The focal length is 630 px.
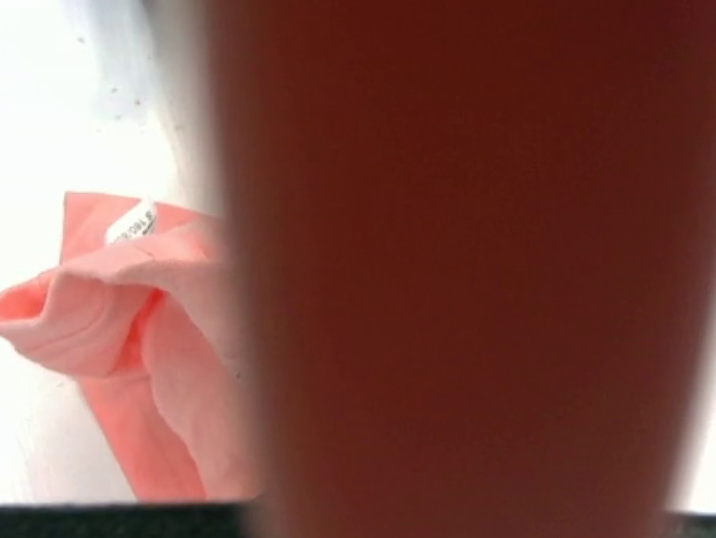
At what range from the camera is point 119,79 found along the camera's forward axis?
0.42 metres

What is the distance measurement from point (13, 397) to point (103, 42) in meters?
0.23

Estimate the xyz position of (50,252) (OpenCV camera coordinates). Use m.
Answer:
(-0.180, -0.009, 0.385)

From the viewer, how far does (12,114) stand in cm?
39.4

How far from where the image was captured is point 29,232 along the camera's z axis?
0.38 m

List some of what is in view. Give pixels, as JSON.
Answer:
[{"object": "t-shirt", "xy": [126, 341]}, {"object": "blurred hanger", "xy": [477, 227]}]

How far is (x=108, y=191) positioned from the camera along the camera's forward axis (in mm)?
403

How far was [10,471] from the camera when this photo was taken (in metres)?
0.35

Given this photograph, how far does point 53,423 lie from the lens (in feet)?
1.20

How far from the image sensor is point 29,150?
0.39m

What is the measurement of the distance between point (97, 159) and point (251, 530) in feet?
1.35

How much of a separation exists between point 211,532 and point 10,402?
381 millimetres

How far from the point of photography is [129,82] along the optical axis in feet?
1.40

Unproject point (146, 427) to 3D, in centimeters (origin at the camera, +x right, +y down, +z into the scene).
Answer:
(-12.4, 9.4, 37.7)
